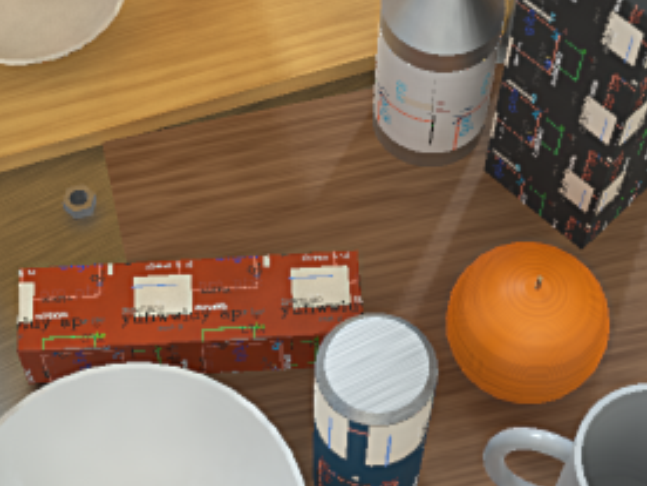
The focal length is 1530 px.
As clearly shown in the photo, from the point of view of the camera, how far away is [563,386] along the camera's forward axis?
75.6 centimetres

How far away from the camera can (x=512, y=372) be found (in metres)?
0.748

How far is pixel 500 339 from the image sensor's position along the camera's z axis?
744 mm

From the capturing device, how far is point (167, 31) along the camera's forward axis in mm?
897
